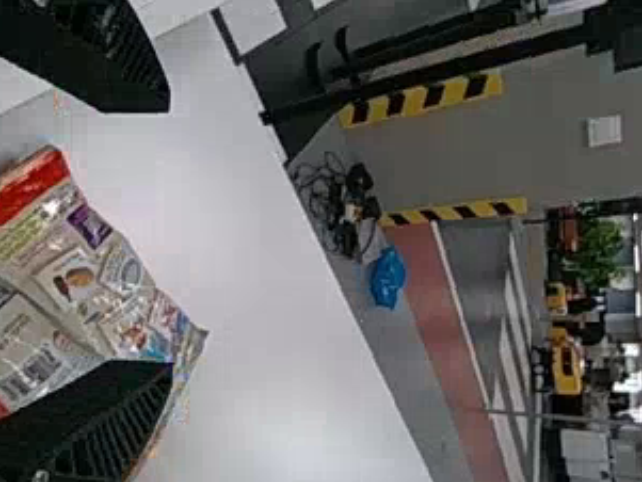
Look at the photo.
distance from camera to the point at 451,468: 11.4 feet
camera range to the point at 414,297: 10.2 feet
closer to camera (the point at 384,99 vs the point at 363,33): the point at 384,99
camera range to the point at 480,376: 15.1 feet
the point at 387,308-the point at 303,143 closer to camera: the point at 303,143
